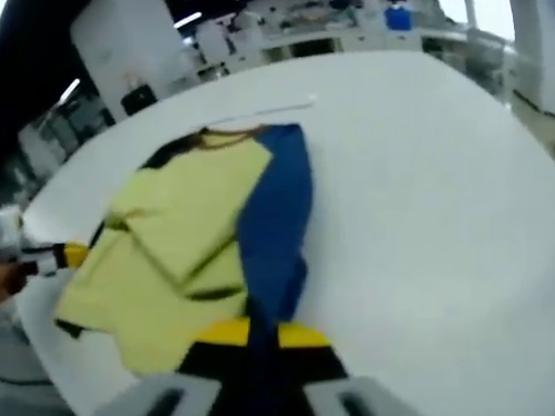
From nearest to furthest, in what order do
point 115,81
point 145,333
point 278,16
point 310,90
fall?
1. point 145,333
2. point 310,90
3. point 115,81
4. point 278,16

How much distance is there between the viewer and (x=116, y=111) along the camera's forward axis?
2.404 meters

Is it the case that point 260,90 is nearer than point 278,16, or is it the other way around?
point 260,90

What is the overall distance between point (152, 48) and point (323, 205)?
10.124ft

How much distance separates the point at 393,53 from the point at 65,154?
6.518m

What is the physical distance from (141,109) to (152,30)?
1127 millimetres

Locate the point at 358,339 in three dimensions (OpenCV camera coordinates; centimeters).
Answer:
(5.5, 8.6, 13.0)

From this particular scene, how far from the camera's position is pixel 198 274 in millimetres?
193

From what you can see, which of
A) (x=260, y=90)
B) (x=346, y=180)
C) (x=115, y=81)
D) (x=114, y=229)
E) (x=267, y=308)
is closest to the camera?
(x=267, y=308)

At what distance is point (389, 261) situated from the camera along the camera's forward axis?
0.165 metres

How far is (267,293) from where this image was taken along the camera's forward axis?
5.04 inches

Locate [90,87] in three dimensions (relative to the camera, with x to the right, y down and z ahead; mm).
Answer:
(-2735, -1850, 2306)

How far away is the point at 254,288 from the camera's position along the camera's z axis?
0.132 metres

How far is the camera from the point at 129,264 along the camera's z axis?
23.0 cm

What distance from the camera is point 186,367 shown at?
6.3 cm

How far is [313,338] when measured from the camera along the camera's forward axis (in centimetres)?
8.9

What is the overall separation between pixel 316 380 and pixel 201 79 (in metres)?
3.318

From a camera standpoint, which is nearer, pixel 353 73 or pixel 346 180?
pixel 346 180

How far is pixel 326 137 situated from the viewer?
31.8cm

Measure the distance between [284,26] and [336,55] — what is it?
182.11 inches

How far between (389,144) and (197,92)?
911mm

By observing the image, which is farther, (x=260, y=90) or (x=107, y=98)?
(x=107, y=98)

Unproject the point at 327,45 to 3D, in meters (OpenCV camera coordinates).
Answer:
(0.727, -2.198, 2.562)
